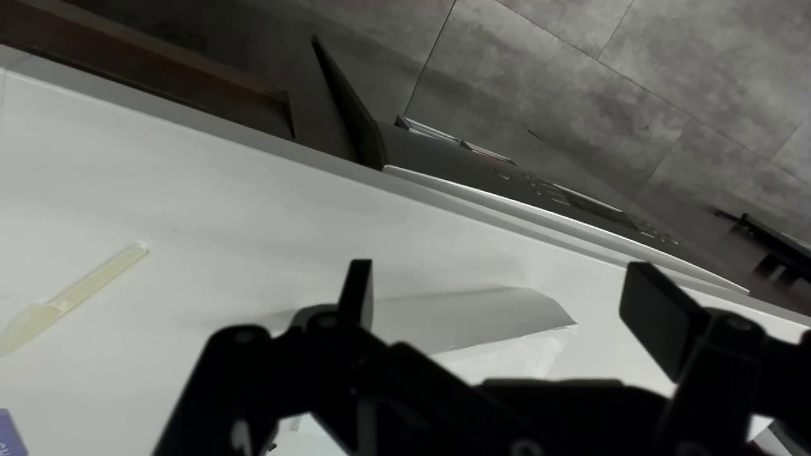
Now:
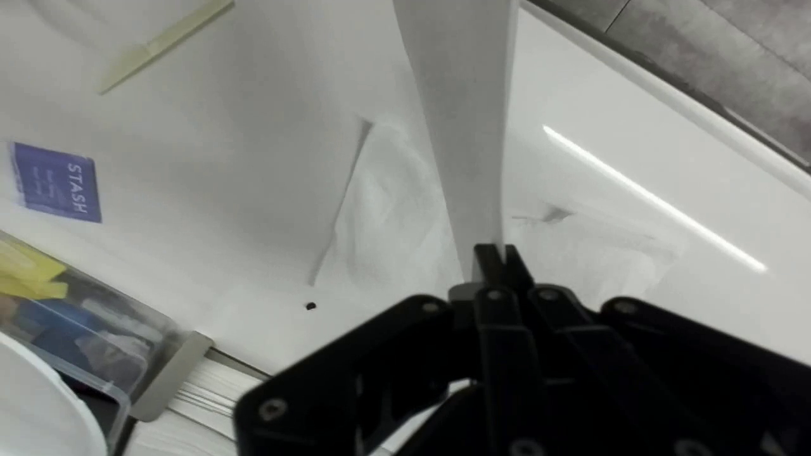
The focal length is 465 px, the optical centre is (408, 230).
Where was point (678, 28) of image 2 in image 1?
[494, 33]
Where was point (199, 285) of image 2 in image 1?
out of view
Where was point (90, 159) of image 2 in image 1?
[4, 409]
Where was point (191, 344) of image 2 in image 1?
out of view
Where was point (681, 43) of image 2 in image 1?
[498, 45]
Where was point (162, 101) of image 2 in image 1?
[83, 343]
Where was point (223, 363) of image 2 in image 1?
out of view
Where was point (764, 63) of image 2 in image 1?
[563, 53]
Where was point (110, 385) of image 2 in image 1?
out of view
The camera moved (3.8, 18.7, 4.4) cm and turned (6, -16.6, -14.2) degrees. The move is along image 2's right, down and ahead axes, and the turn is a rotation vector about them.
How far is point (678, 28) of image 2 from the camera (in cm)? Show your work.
In image 1: (494, 33)
Lens distortion: small
With the camera's turn undone = (494, 33) rotated by (-6, 16.6, 14.2) degrees = (684, 115)
Parallax in y = 115 - 28 = 87 px
Pixels from centre = 115 - 230 = -115 px
Depth = (focal length * move down - pixels from centre * move ahead) / parallax = (465 * 18.7 - (-115) * 4.4) / 87 = (8695.5 - (-506)) / 87 = 9201.5 / 87 = 105.8 cm
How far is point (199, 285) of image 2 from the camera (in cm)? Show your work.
In image 1: out of view, so can't triangulate
Depth ~ 47.4 cm
